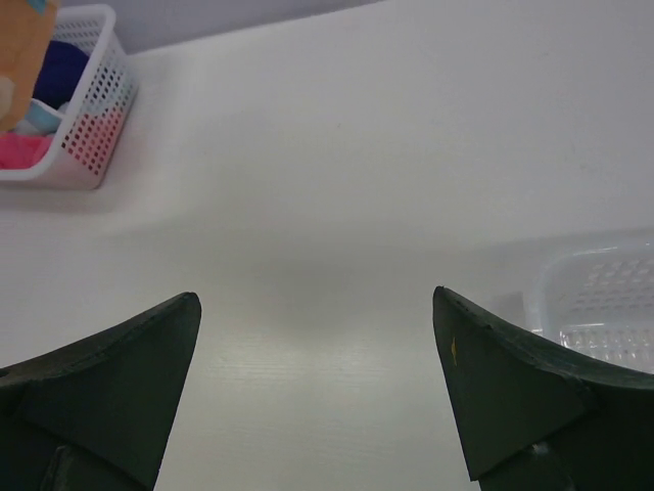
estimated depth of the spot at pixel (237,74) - 57.3 cm
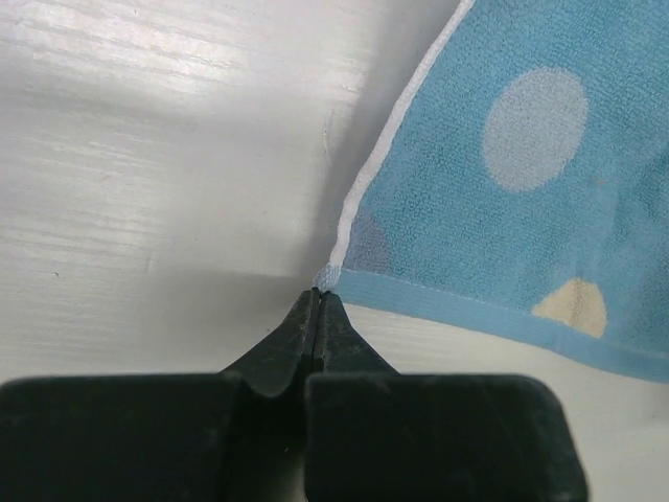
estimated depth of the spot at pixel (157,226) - 13.6 cm
